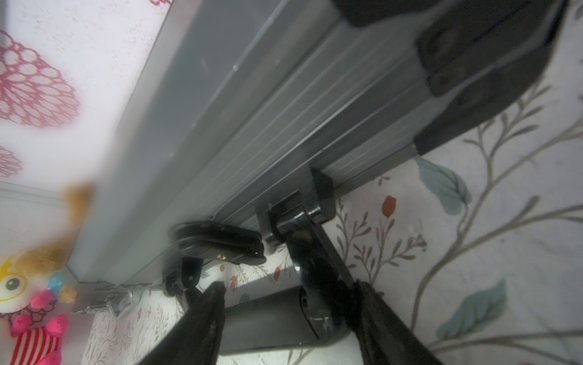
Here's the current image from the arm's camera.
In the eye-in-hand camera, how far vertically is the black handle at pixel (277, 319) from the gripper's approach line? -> Down: 1.7 cm
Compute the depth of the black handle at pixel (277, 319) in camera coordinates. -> About 10.2 cm
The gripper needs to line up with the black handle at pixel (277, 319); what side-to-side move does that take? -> Left: 0.6 cm
